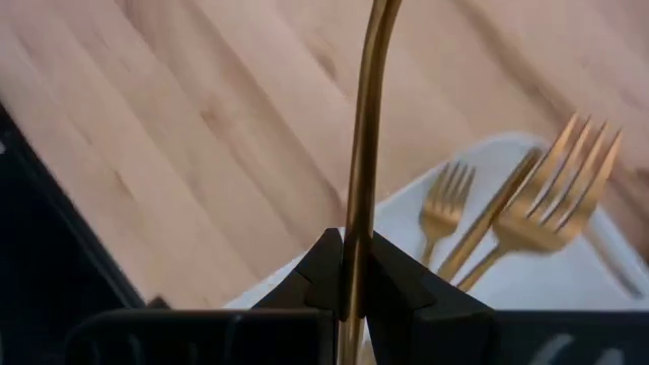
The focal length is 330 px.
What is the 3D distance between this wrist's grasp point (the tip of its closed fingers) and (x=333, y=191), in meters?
0.124

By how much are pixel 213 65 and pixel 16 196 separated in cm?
23.4

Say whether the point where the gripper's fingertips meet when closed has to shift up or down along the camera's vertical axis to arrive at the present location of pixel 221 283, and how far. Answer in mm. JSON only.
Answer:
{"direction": "down", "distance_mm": 60}

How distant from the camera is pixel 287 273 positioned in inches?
9.75

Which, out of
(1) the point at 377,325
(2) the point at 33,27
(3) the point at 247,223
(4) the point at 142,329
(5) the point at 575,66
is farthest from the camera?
(2) the point at 33,27

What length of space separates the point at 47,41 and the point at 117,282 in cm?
21.4

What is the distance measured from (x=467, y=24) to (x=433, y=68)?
32 millimetres

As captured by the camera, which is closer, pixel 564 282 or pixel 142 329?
pixel 142 329

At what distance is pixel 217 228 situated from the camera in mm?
257

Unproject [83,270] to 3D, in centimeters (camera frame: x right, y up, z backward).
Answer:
(-21.6, -7.7, -29.5)

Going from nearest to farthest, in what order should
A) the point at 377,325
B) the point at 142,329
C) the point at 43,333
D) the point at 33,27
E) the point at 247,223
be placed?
the point at 142,329 < the point at 377,325 < the point at 247,223 < the point at 33,27 < the point at 43,333

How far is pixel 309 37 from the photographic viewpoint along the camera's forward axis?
0.223m

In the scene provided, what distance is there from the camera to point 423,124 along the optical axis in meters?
0.212

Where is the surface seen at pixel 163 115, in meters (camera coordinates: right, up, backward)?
(-0.125, 0.055, -0.257)

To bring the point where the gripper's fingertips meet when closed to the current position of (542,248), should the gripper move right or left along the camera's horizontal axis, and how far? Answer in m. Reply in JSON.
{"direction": "right", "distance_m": 0.079}

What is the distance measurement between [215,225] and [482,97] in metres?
0.209

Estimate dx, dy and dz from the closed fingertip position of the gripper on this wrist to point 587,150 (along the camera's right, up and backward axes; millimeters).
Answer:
(88, 31, -12)

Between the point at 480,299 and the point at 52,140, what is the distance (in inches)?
14.44

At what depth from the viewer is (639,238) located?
19.1 centimetres

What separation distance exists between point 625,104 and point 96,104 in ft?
1.216

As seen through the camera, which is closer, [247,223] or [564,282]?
[564,282]

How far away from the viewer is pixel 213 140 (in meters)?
0.250

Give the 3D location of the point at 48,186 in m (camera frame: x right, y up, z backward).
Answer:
(-0.247, -0.001, -0.293)

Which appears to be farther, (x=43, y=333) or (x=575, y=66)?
(x=43, y=333)

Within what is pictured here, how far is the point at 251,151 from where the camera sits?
0.243 m

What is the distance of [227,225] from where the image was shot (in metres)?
0.255

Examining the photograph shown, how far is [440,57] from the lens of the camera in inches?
8.09
